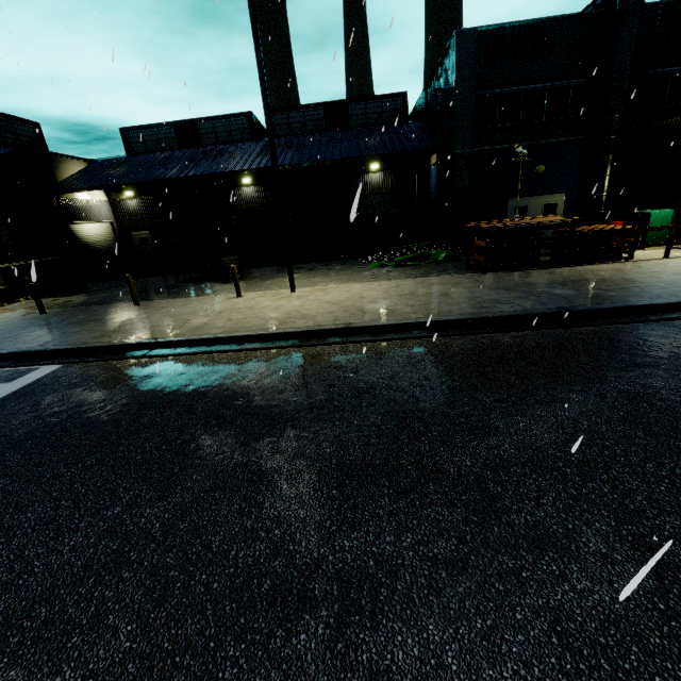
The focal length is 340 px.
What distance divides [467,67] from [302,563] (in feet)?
69.1

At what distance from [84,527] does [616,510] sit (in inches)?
211

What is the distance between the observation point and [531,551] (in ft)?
9.58

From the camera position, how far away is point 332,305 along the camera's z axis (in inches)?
405

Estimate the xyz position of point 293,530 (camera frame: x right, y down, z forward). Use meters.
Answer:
(-0.47, 1.87, 3.35)

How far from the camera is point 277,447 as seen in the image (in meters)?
4.59

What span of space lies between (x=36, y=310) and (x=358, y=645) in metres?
18.9

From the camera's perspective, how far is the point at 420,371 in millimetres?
6262

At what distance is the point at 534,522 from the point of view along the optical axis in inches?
125

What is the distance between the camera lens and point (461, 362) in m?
6.47

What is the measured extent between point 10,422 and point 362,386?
243 inches

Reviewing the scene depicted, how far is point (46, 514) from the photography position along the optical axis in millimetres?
3850

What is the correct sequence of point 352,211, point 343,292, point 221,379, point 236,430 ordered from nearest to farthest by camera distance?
point 352,211
point 236,430
point 221,379
point 343,292

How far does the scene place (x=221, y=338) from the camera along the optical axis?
27.8 ft

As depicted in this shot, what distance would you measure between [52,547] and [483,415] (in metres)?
5.21

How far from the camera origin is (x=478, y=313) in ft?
26.9

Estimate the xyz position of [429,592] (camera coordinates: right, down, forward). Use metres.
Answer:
(0.70, 1.99, 2.69)

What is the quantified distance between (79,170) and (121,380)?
24680mm

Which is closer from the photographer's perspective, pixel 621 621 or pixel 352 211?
pixel 352 211

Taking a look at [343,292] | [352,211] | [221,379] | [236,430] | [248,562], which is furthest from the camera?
[343,292]

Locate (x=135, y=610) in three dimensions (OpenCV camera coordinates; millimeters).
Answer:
(-1671, 2200, 2777)

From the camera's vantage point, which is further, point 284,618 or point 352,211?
point 284,618

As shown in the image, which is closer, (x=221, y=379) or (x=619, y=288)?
(x=221, y=379)
